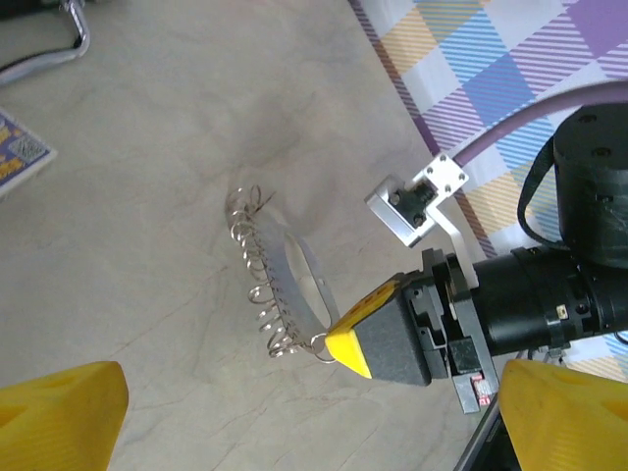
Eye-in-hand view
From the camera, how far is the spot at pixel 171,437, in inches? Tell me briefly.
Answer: The spot at pixel 171,437 sits 9.5 in from the camera.
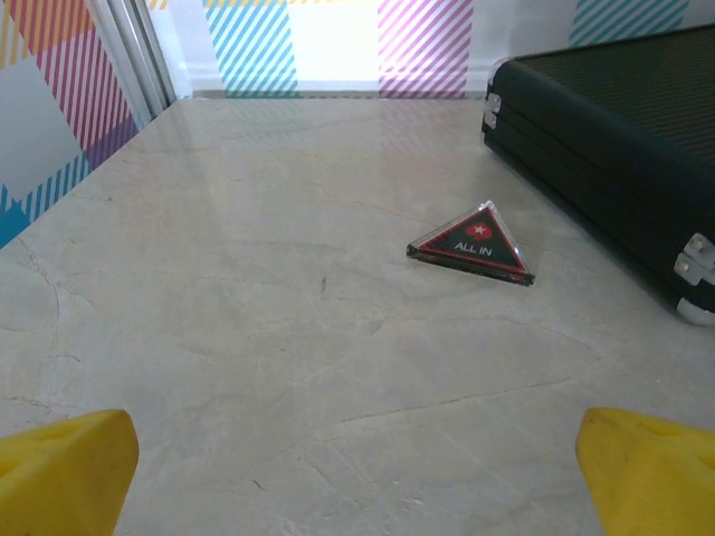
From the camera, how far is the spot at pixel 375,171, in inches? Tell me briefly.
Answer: The spot at pixel 375,171 sits 12.9 in from the camera.
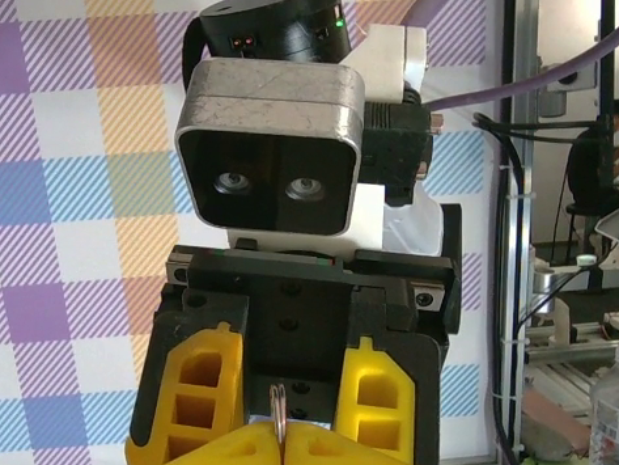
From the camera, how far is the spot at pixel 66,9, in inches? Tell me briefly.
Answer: The spot at pixel 66,9 sits 25.5 in from the camera.
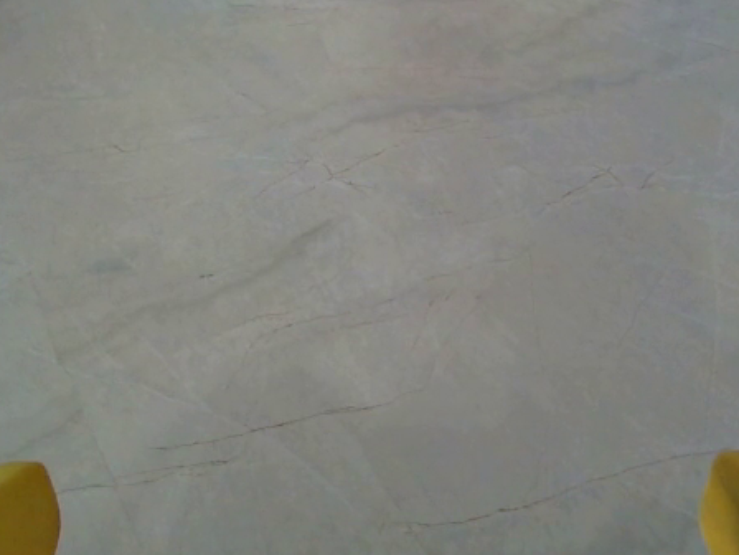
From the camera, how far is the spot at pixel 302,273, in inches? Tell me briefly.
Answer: The spot at pixel 302,273 sits 8.3 in from the camera.
